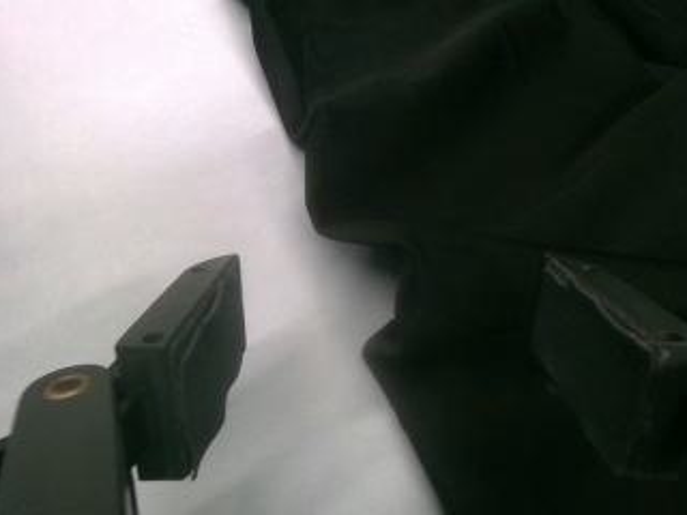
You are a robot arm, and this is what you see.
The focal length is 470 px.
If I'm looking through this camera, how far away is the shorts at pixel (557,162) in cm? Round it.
approx. 18 cm

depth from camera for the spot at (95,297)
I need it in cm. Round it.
approx. 13 cm

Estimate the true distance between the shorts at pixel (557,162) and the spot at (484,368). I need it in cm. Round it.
approx. 10 cm

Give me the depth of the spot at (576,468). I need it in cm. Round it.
approx. 10 cm

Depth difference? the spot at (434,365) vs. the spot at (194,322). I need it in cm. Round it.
approx. 3 cm

